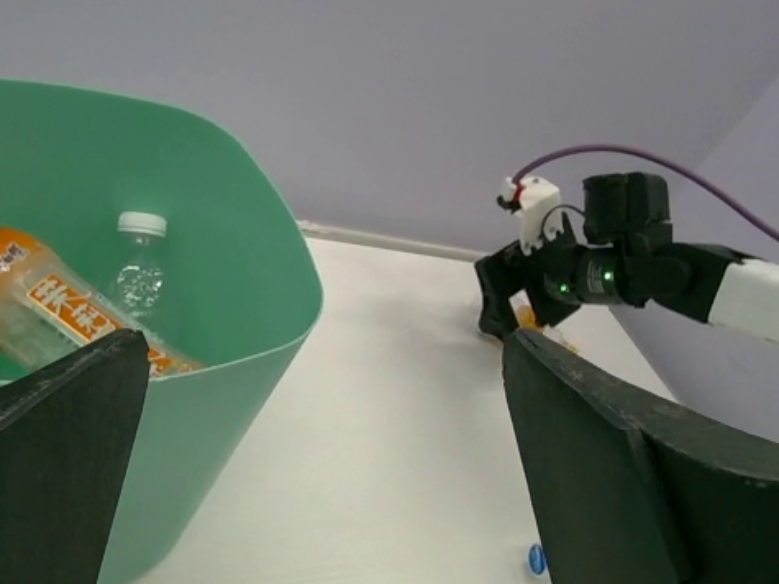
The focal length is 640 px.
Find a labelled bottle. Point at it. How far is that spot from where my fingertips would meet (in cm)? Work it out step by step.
Where the fingertips would meet: pixel (325, 338), depth ≈ 14.9 cm
Labelled bottle: pixel (5, 287), depth ≈ 33.0 cm
Forward = object depth - fingertip depth = 33.0 - 14.9 = 18.1 cm
Right of the fingertips ≈ -17.3 cm
Down from the fingertips ≈ -0.6 cm
Total distance = √(forward² + right² + down²) = √(18.1² + (-17.3)² + (-0.6)²) = 25.0 cm
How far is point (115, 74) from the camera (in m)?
0.658
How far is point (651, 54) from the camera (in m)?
0.817
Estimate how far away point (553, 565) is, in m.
0.119
